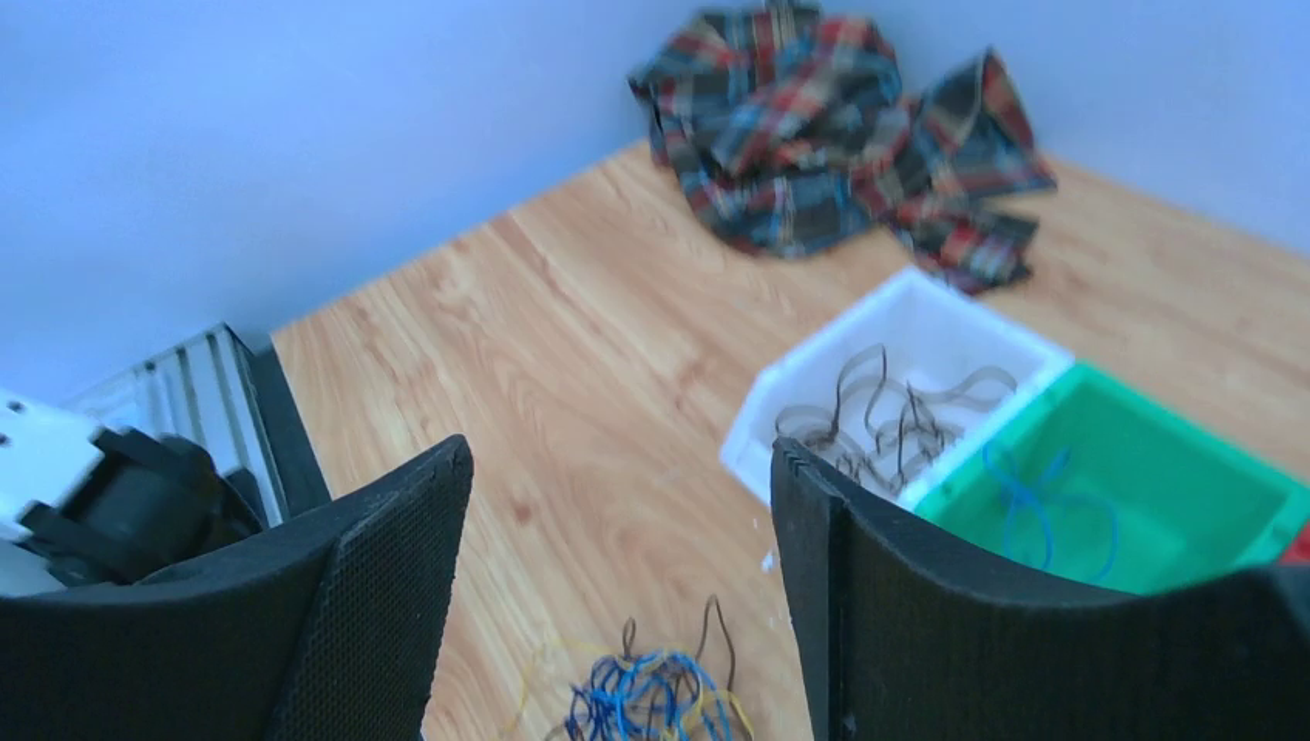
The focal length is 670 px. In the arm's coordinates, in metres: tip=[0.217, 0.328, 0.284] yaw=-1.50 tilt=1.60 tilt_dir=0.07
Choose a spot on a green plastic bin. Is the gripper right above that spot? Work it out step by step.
Green plastic bin: at (1211, 510)
Where the gripper would land: below the picture
Gap right in the picture ≈ 0.276 m
Gap up in the picture ≈ 0.097 m
Picture right, in the arm's axes = (cos(yaw), sin(yaw)) = (cos(-1.50), sin(-1.50)) = (0.071, -0.997)
Picture up, in the arm's axes = (-sin(yaw), cos(yaw)) = (0.997, 0.071)
Move = gap right * picture right + gap up * picture up = 0.276 * (0.071, -0.997) + 0.097 * (0.997, 0.071) = (0.116, -0.268) m
New position = tip + move = (0.217, 0.328) + (0.116, -0.268) = (0.333, 0.060) m
Length of the move = sqrt(0.116^2 + (-0.268)^2) = 0.292 m
Lined up (within 0.02 m)? 0.292 >= 0.02, so no
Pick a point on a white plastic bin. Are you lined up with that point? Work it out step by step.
White plastic bin: at (943, 335)
Where the gripper would land: below the picture
Gap right in the picture ≈ 0.172 m
Gap up in the picture ≈ 0.234 m
Picture right, in the arm's axes = (cos(yaw), sin(yaw)) = (cos(-1.50), sin(-1.50)) = (0.071, -0.997)
Picture up, in the arm's axes = (-sin(yaw), cos(yaw)) = (0.997, 0.071)
Move = gap right * picture right + gap up * picture up = 0.172 * (0.071, -0.997) + 0.234 * (0.997, 0.071) = (0.246, -0.155) m
New position = tip + move = (0.217, 0.328) + (0.246, -0.155) = (0.463, 0.173) m
Length of the move = sqrt(0.246^2 + (-0.155)^2) = 0.291 m
Lined up (within 0.02 m)? 0.291 >= 0.02, so no
